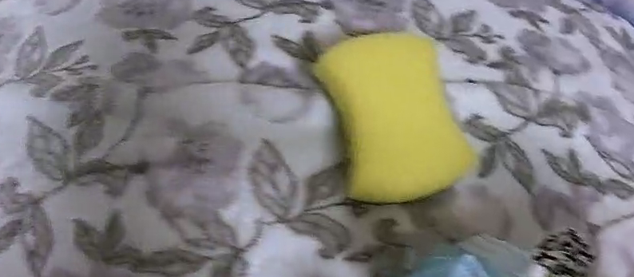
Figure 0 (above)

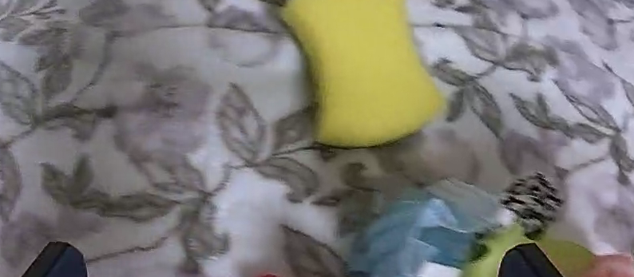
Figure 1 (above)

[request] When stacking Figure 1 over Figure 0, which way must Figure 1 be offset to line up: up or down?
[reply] Down
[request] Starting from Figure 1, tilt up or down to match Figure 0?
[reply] Up
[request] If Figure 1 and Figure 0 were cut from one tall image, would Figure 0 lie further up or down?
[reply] Up
